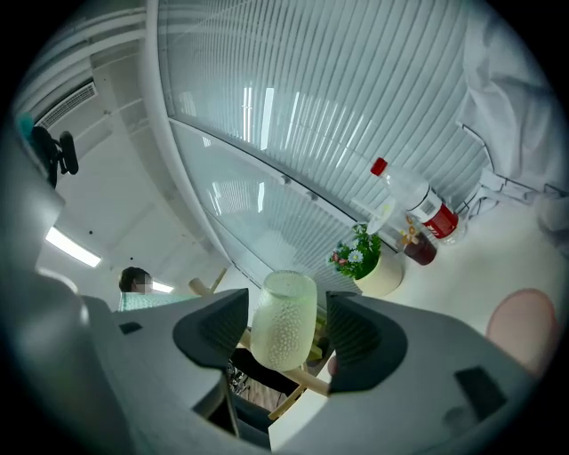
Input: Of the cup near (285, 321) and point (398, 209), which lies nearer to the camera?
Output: cup near (285, 321)
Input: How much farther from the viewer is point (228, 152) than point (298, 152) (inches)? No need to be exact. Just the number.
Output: 8
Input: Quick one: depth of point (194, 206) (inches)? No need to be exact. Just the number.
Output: 80
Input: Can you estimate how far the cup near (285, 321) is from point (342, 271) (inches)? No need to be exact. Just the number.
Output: 12
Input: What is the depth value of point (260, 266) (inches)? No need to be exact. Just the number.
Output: 63
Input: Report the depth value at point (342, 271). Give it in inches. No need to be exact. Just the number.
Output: 14
